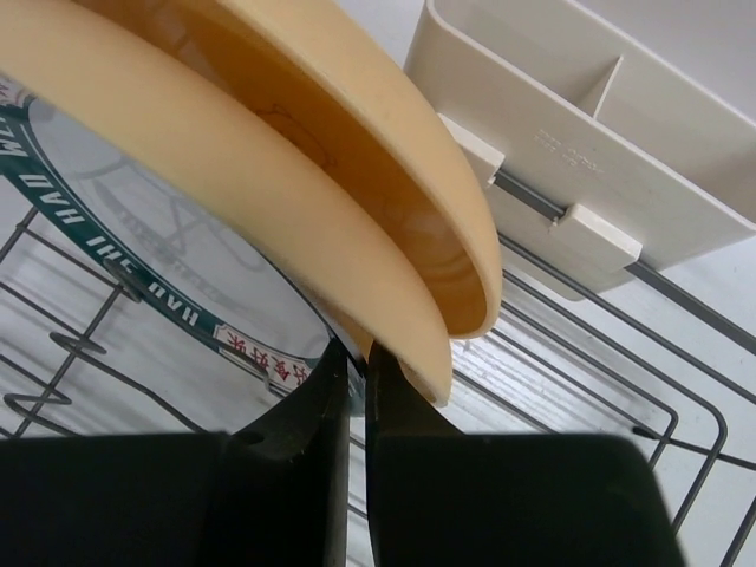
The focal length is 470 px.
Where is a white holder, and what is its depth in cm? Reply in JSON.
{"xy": [646, 160], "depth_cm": 13.9}
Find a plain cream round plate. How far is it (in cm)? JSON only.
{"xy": [190, 135], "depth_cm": 6.9}
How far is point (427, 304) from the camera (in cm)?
10.3
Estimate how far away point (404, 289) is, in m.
0.096
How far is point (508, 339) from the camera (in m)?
0.279
